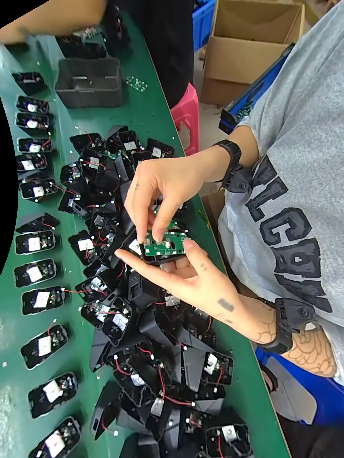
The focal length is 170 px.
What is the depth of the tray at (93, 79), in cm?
45.8
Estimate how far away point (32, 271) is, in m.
0.337
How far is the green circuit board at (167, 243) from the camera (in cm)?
21.2
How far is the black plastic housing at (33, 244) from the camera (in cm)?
36.2
